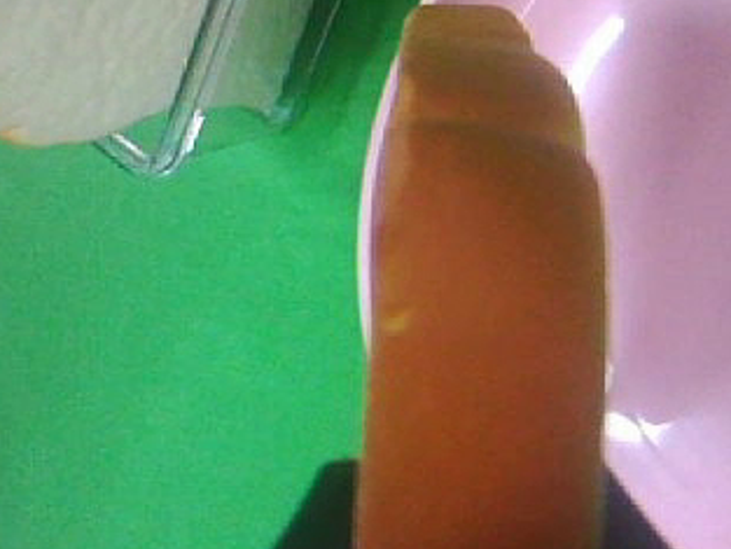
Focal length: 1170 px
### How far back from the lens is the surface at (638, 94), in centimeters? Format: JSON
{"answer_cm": 23.3}

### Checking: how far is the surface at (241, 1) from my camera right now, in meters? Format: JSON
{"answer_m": 0.257}

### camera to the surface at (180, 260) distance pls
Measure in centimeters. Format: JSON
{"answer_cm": 33.7}

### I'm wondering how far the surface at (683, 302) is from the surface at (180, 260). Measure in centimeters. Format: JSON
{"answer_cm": 16.2}

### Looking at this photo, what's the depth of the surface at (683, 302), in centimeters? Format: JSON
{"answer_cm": 22.1}

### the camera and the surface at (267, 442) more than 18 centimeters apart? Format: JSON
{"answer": true}

